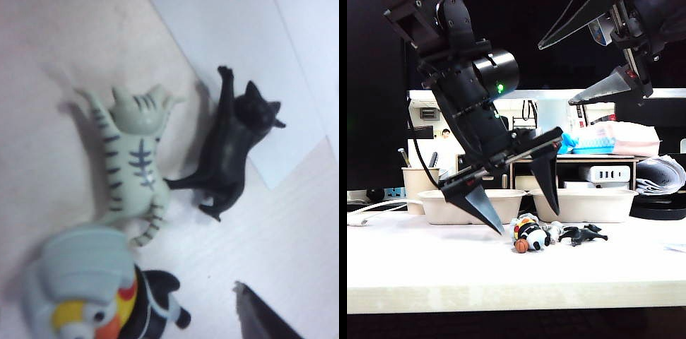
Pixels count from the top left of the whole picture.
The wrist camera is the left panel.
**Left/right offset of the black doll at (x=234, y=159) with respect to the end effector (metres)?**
Maybe 0.044 m to the right.

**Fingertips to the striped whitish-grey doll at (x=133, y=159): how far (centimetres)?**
Close to 4.5 cm.

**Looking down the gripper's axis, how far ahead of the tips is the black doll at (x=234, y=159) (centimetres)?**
That'd be 4.7 cm.

